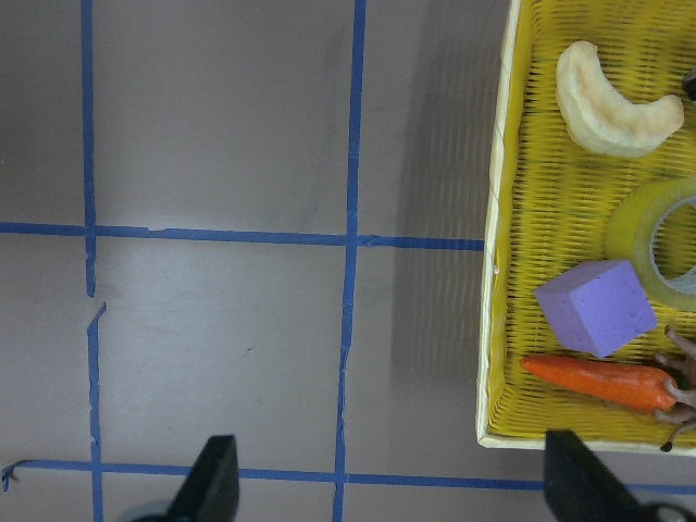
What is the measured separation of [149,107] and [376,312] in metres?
0.281

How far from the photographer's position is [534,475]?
50.3cm

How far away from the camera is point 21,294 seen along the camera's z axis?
0.483 meters

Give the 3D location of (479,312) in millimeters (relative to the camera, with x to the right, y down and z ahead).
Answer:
(123, 47, 480)

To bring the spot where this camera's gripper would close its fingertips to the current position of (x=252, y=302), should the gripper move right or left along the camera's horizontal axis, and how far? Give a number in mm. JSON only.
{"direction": "left", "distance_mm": 104}

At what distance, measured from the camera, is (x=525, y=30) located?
1.346ft

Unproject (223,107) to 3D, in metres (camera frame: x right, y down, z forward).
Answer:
(-0.114, -0.141, 0.456)

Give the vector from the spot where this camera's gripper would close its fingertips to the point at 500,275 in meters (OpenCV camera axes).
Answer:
(0.117, -0.047, 0.269)

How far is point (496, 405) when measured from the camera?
0.440 metres

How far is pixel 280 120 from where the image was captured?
0.457 m

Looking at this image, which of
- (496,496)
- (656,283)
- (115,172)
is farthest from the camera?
(496,496)

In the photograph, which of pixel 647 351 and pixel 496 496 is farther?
pixel 496 496

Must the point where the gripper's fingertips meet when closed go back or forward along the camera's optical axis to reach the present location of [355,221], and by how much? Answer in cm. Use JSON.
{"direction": "forward", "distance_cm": 30.9}

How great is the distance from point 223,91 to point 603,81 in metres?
0.324

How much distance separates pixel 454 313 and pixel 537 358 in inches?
3.33

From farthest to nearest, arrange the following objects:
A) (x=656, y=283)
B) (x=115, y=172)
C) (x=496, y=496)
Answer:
(x=496, y=496) → (x=115, y=172) → (x=656, y=283)

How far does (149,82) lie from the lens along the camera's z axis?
45.4 cm

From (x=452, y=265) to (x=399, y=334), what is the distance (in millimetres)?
83

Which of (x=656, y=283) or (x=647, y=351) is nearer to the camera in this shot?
(x=656, y=283)

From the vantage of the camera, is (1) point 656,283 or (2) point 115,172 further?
(2) point 115,172

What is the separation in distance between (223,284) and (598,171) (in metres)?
0.360

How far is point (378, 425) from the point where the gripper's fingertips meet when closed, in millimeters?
352

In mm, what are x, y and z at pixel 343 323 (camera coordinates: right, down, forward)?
(-6, 58, 483)

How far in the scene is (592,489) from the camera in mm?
117

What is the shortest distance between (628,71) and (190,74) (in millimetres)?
387

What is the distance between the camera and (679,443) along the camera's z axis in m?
0.423

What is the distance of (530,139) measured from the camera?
17.74 inches
